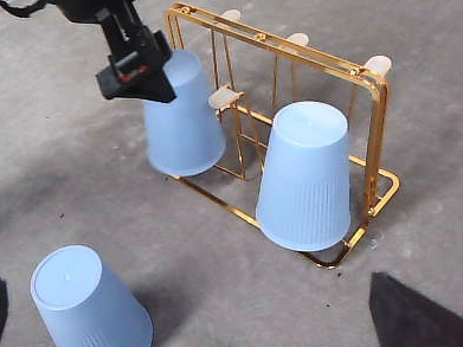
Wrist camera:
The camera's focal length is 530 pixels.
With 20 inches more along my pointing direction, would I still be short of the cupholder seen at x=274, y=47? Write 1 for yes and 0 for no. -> 0
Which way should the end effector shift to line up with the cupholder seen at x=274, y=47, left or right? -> Right.
